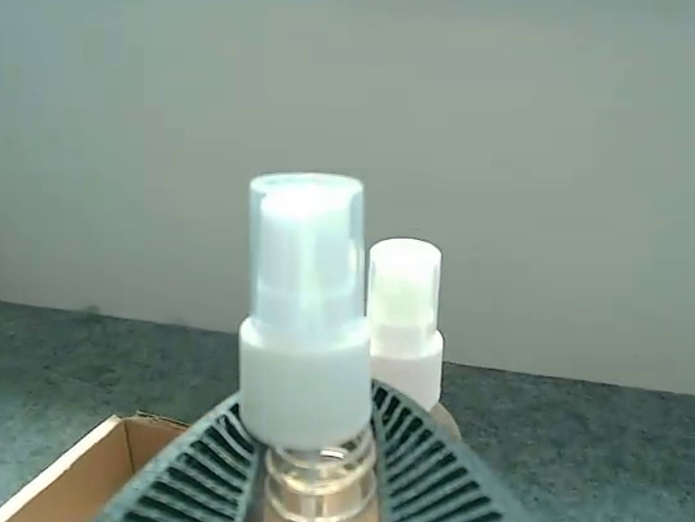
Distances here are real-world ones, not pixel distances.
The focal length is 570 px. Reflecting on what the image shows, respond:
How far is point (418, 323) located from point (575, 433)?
20.3cm

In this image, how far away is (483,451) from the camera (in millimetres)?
281

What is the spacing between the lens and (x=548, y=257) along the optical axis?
0.32 meters

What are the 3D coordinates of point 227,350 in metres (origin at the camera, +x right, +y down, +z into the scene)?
(-0.074, 0.056, 0.358)

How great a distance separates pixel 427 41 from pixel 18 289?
0.32 m

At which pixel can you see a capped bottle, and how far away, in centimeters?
(307, 476), 9.1 centimeters

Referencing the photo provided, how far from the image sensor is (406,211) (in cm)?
32.7

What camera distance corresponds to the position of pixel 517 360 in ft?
1.14

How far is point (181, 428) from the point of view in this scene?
23.1cm

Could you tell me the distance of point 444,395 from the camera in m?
0.32

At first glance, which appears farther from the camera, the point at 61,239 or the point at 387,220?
the point at 61,239

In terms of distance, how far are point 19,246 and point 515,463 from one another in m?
0.34

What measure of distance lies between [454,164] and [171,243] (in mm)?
182

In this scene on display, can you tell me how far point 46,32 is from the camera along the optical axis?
0.33 m

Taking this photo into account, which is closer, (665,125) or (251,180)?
(665,125)

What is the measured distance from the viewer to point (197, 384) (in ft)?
1.06

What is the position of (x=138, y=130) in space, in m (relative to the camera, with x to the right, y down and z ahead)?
(-0.122, -0.076, 0.341)
